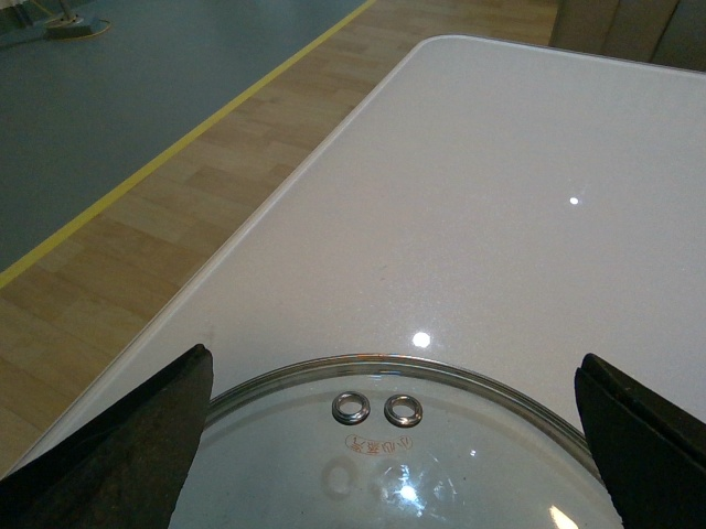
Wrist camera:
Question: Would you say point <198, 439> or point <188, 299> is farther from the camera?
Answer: point <188, 299>

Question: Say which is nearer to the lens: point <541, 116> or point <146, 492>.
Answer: point <146, 492>

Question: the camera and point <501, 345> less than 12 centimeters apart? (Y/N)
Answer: N

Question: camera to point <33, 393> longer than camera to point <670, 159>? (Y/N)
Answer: Y

